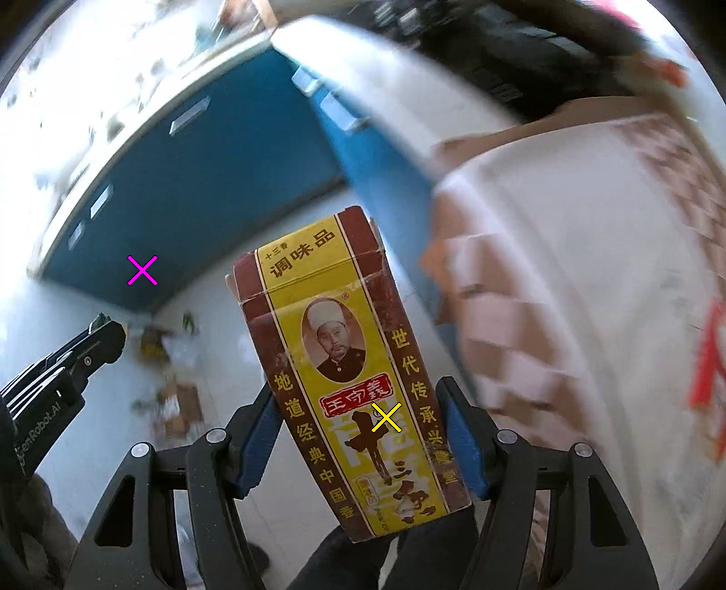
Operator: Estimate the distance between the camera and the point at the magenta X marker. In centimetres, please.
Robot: 91 cm
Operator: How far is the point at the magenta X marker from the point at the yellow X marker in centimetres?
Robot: 124 cm
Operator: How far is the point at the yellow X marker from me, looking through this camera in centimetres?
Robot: 9 cm
